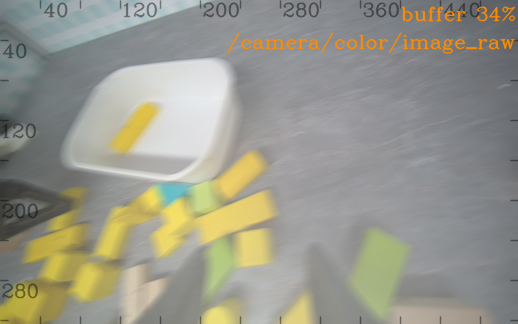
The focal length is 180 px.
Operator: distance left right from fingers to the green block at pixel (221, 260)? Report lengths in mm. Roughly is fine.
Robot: For the fingers to line up with the green block at pixel (221, 260), the hand should shift 34 mm left.
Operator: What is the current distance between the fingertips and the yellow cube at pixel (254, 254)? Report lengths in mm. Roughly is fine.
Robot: Distance from the fingertips to the yellow cube at pixel (254, 254): 88 mm.
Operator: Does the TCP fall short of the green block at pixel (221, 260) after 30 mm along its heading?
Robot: yes
